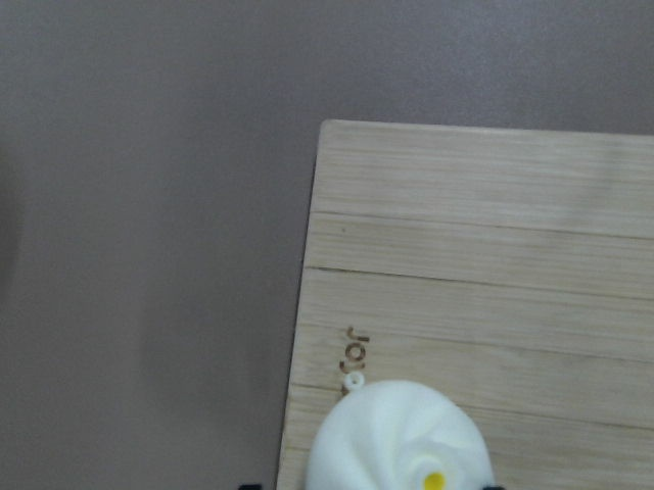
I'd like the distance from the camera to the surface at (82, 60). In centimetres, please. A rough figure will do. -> 24 centimetres
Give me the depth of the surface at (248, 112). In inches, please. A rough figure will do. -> 9 inches
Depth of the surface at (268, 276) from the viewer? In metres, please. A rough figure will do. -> 0.21 metres
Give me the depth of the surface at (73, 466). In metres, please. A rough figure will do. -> 0.20 metres
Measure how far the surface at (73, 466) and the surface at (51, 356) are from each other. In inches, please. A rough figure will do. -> 2 inches
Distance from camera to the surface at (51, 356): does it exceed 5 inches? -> yes
